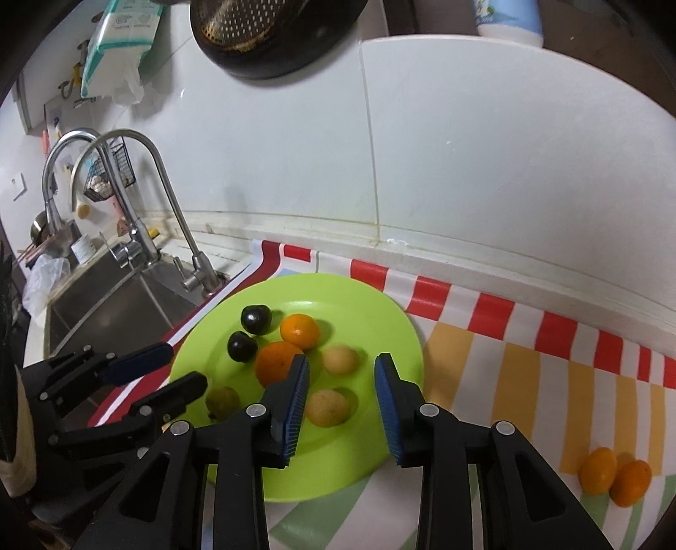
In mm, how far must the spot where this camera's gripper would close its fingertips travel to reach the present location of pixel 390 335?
87

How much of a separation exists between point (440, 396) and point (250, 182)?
325 millimetres

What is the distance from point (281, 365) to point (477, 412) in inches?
5.83

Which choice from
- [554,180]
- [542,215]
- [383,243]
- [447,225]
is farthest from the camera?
[383,243]

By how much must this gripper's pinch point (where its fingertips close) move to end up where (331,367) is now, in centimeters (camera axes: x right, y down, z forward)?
(-1.0, 2.2, 6.4)

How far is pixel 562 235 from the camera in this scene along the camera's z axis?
16.1 centimetres

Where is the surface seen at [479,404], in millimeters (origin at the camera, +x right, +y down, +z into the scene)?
(104, 85, 163)

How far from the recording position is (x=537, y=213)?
16.6cm

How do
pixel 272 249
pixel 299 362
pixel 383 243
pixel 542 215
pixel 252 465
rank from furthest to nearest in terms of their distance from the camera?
pixel 272 249
pixel 383 243
pixel 542 215
pixel 299 362
pixel 252 465

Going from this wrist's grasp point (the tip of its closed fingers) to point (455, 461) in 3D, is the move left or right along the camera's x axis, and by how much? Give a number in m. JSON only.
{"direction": "right", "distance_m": 0.029}

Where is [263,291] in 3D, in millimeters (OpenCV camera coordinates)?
(-84, 1, 270)

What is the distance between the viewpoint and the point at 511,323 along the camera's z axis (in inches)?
8.10

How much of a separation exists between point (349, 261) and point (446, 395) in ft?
0.554

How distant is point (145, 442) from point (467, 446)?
5.15 inches

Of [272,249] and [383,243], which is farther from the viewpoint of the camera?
[272,249]

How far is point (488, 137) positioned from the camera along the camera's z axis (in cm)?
15.1

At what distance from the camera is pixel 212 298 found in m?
0.307

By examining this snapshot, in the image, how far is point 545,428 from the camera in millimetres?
132

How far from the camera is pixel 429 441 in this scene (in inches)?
2.59

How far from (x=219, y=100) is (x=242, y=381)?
0.327 metres

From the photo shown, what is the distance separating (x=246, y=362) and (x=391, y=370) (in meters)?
0.156

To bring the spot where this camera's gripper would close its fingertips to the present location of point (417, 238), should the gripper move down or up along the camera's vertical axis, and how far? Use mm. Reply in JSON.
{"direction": "up", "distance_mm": 88}

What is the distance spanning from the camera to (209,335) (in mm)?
233

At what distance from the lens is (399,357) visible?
19.0 centimetres

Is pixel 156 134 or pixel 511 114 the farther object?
pixel 156 134

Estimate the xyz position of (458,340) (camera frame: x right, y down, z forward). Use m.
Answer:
(0.103, 0.044, 0.212)

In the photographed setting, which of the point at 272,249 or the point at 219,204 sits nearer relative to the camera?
the point at 272,249
